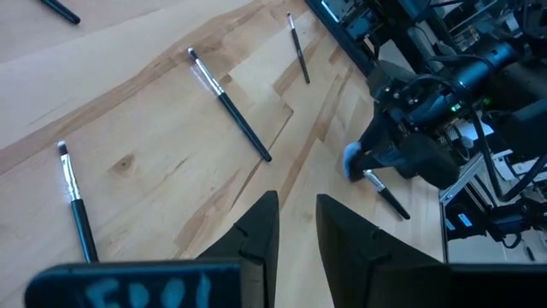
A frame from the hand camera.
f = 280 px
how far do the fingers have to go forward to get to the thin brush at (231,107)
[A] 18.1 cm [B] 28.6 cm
[A] 18.1 cm
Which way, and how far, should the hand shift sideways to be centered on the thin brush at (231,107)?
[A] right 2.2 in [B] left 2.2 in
[B] left 2.2 in
